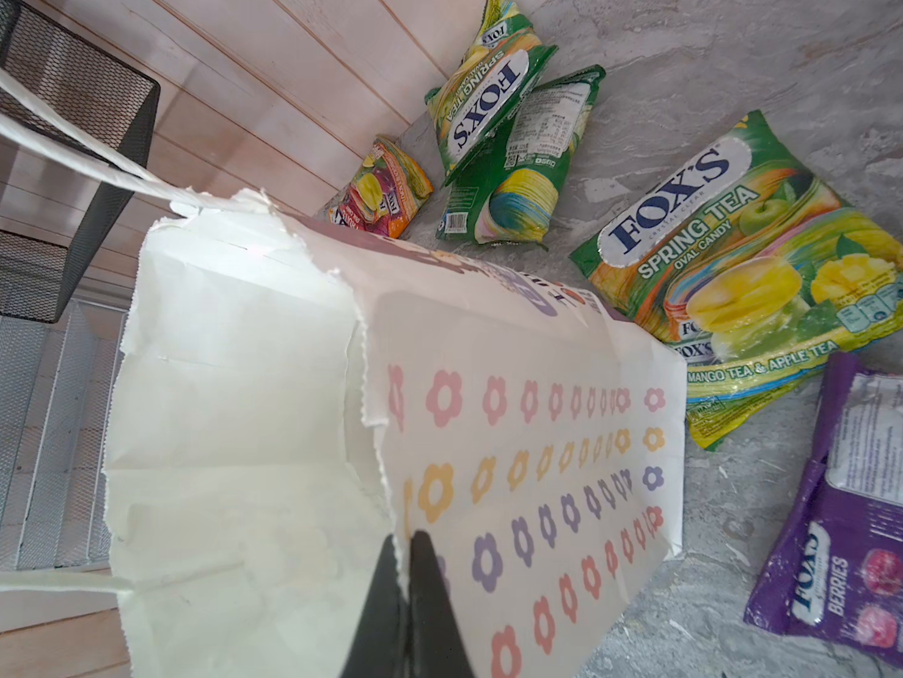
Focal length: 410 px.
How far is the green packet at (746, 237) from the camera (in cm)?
22.4
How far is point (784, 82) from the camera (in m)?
0.265
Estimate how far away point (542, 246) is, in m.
0.351
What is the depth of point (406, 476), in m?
0.085
